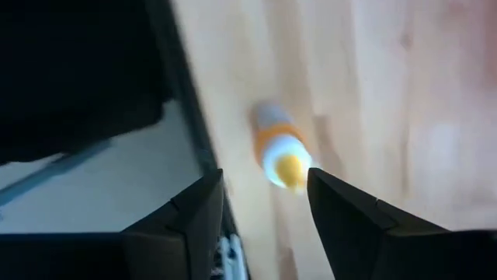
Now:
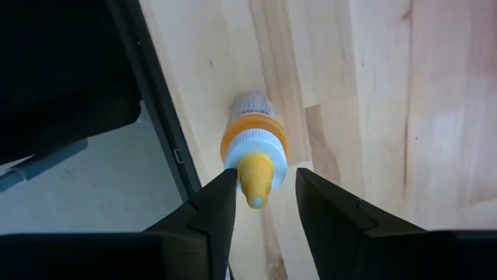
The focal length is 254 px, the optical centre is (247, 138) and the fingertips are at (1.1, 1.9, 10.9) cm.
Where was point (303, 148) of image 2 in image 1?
[313, 152]
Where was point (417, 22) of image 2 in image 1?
[416, 46]
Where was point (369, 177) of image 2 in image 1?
[372, 180]
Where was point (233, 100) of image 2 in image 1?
[253, 107]
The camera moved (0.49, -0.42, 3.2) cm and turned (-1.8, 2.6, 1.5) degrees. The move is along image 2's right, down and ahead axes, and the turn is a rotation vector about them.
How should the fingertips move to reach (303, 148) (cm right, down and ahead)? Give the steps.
Match in image 1: (313, 152)
Lens distortion: small
Corrected for the turn = (313, 152) rotated by (1.8, -2.6, -1.5) degrees = (301, 142)
Disparity in y = 142 − 148 = -6 px, too small to triangulate
Depth by eye ≈ 20.9 cm
Right of the camera = (x − centre x) × depth / focal length = (303 − 247) × 20.9 / 254 = 4.6 cm
Down from the camera = (y − centre y) × depth / focal length = (148 − 138) × 20.9 / 254 = 0.8 cm
From the fingertips = (right, down, depth) − fingertips = (4.6, 0.8, 20.9) − (1.1, 1.9, 10.9) = (3.5, -1.1, 10.0) cm
Would the fingertips close on that exact spot? no
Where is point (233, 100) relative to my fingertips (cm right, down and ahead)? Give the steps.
Match in image 1: (253, 107)
Lens distortion: small
Corrected for the turn = (253, 107) rotated by (1.8, -2.6, -1.5) degrees = (241, 99)
Disparity in x = 241 − 233 = 8 px, too small to triangulate
Depth by eye ≈ 19.1 cm
Right of the camera = (x − centre x) × depth / focal length = (233 − 247) × 19.1 / 254 = -1.1 cm
Down from the camera = (y − centre y) × depth / focal length = (100 − 138) × 19.1 / 254 = -2.9 cm
From the fingertips = (right, down, depth) − fingertips = (-1.1, -2.9, 19.1) − (1.1, 1.9, 10.9) = (-2.2, -4.8, 8.2) cm
Would the fingertips close on that exact spot? no
